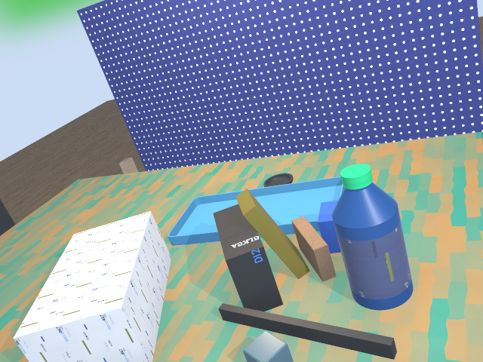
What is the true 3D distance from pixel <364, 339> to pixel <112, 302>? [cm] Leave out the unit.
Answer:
26
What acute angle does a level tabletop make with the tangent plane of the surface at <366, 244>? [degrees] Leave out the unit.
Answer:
90
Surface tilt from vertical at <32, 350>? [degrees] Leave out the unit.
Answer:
0
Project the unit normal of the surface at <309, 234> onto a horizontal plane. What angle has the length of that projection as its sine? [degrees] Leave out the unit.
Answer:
0
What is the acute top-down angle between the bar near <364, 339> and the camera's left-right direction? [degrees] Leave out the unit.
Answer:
33
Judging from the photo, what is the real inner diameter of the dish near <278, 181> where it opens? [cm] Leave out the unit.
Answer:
5
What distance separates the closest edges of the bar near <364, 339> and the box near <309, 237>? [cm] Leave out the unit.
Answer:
8
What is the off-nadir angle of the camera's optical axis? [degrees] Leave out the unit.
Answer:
67
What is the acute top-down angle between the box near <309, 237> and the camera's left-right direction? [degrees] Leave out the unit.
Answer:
77
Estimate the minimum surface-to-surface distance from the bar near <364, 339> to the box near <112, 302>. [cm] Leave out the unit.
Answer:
8
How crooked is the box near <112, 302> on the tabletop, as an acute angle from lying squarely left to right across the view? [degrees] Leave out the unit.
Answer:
88
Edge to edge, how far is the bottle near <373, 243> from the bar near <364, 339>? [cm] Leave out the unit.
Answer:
5
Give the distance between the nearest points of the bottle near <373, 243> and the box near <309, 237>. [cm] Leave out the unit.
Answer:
3
